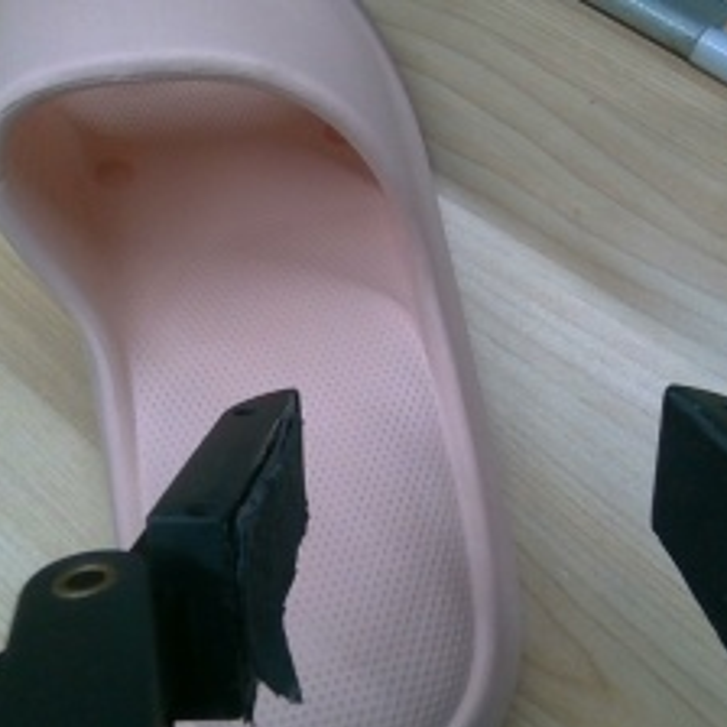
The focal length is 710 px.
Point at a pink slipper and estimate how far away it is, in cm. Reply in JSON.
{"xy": [202, 170], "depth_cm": 19.6}
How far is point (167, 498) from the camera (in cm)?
7.2
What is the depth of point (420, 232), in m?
0.160
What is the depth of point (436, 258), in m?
0.166
